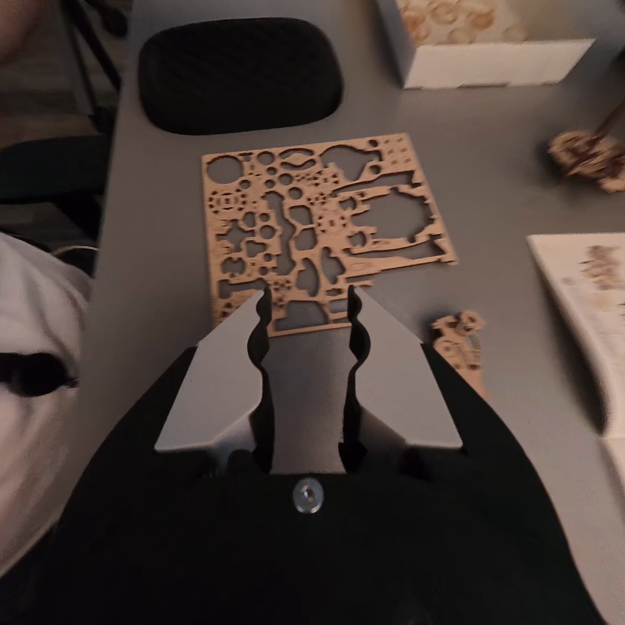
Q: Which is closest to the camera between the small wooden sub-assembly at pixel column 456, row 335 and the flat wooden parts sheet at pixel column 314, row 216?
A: Comparing how far the small wooden sub-assembly at pixel column 456, row 335 and the flat wooden parts sheet at pixel column 314, row 216 are from the camera, the nearer is the small wooden sub-assembly.
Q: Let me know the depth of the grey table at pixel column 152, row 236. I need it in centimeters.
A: The grey table at pixel column 152, row 236 appears at a camera distance of 20.0 centimeters.
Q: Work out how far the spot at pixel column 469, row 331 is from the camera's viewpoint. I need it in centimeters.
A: The spot at pixel column 469, row 331 has a depth from the camera of 17.1 centimeters.
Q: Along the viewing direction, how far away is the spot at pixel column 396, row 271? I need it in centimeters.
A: The z-distance from the camera to the spot at pixel column 396, row 271 is 20.0 centimeters.
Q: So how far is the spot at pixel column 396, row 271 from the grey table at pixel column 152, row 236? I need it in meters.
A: The distance from the spot at pixel column 396, row 271 to the grey table at pixel column 152, row 236 is 0.188 meters.
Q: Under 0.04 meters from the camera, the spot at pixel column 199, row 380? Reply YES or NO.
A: NO
